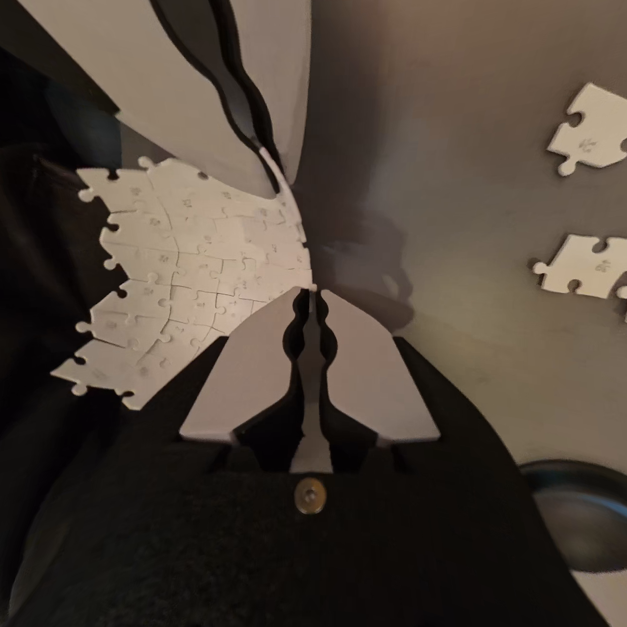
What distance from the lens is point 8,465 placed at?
223mm

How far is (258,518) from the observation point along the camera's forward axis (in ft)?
0.15

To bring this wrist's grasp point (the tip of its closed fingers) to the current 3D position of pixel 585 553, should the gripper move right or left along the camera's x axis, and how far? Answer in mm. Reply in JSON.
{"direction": "right", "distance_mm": 172}

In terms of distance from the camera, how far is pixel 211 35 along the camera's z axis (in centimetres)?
14.0

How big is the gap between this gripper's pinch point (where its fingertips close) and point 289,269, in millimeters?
19

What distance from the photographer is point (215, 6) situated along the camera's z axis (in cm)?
6.8

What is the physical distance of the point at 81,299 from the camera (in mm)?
292

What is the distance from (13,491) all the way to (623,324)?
17.01 inches

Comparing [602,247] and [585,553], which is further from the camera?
[585,553]

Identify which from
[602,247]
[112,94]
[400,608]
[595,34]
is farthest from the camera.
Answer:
[602,247]

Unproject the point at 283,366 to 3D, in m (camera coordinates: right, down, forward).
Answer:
(-0.009, 0.016, 0.082)

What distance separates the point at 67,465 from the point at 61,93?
1.166ft

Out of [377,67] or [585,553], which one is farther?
[585,553]

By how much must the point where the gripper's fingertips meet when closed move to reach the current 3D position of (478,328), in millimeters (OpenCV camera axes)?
(96, 19, 8)

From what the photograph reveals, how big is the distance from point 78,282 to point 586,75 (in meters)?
0.41

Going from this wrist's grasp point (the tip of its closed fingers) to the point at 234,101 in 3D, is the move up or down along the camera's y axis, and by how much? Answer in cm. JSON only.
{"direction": "up", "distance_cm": 10.7}

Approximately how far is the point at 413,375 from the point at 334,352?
0.087 ft

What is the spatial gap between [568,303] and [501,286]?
0.03 m

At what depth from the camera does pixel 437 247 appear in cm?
14.3

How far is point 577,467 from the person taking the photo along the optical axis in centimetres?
15.9

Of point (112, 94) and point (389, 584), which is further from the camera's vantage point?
point (112, 94)

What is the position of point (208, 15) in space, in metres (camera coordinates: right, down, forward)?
(-0.055, -0.155, 0.137)

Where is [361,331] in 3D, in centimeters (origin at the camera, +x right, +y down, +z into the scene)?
(1.8, 0.7, 9.7)

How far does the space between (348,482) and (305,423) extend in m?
0.18

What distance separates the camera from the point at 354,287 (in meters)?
0.17

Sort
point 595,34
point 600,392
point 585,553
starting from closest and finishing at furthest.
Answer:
1. point 595,34
2. point 600,392
3. point 585,553

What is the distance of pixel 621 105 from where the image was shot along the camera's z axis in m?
0.10
